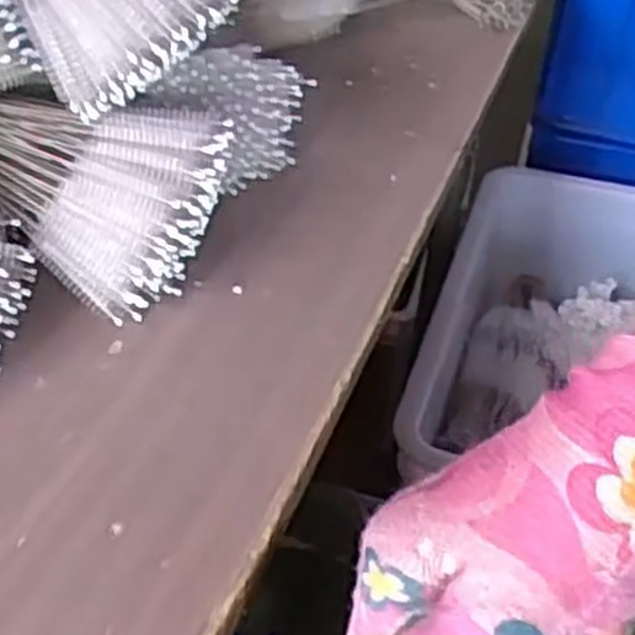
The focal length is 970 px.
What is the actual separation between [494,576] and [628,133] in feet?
2.820

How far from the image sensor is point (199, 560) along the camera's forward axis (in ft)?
1.141

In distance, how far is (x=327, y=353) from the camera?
1.441 ft

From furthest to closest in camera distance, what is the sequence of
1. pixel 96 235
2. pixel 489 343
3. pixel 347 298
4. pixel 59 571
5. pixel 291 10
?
pixel 489 343, pixel 291 10, pixel 347 298, pixel 96 235, pixel 59 571

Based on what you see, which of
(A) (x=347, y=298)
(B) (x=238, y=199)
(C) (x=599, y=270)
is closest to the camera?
(A) (x=347, y=298)

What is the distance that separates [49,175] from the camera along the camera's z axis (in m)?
0.432

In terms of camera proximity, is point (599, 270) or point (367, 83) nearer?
point (367, 83)

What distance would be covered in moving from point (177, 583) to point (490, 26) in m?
0.531

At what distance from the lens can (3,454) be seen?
0.375m

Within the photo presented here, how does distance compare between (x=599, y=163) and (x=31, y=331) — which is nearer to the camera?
(x=31, y=331)

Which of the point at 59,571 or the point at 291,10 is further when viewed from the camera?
the point at 291,10

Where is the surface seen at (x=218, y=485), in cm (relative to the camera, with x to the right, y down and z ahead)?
(-3.8, 6.5, 37.6)

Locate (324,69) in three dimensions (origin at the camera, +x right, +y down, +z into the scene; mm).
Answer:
(5, -180, 695)

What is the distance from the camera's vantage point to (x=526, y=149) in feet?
3.554

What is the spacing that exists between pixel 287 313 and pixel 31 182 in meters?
0.134

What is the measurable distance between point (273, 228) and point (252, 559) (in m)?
0.207

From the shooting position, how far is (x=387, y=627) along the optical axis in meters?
0.263

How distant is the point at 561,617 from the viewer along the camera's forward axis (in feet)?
0.787

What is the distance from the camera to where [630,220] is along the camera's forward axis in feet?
3.093

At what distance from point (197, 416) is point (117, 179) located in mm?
112

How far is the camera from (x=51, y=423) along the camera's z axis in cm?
39.1

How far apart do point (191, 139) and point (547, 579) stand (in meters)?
0.271

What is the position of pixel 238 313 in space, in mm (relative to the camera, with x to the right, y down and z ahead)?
(-38, -2, 459)
